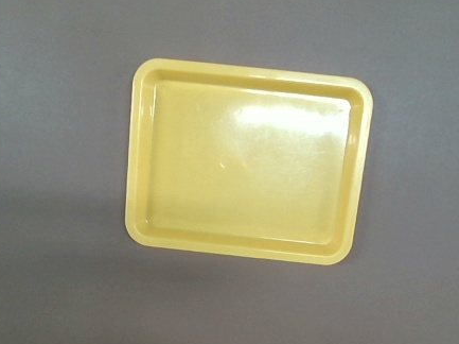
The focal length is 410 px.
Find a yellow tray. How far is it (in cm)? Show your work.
Pixel: (246, 155)
Endpoints: (129, 149), (361, 173)
Size in the image = √((361 - 129)² + (173 - 149)²) = 233 px
True size ≈ 32.8 cm
Depth = focal length · true size / size in the image = 410 · 32.8 / 233 = 57.7 cm
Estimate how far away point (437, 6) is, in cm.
55.4
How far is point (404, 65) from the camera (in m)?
0.569
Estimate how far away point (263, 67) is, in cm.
57.8
